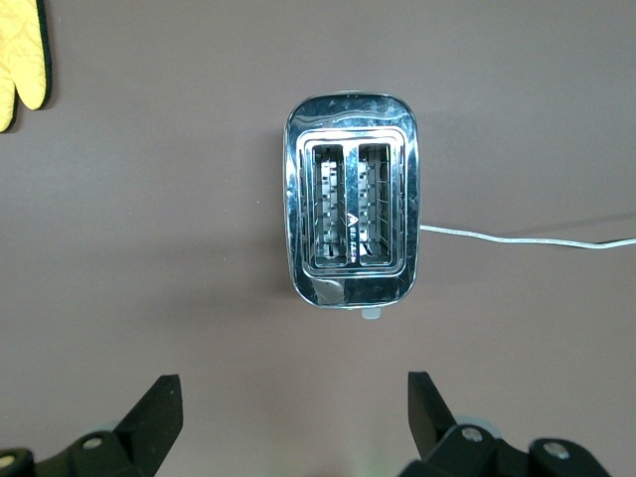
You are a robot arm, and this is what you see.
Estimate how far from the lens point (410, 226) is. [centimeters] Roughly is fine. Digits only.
45

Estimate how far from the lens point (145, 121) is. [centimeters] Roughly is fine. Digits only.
61

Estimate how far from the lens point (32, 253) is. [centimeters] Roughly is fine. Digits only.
64

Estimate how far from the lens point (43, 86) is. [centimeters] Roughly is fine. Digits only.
59

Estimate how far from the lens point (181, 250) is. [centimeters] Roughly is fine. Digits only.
64

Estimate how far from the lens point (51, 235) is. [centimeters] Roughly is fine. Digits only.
64

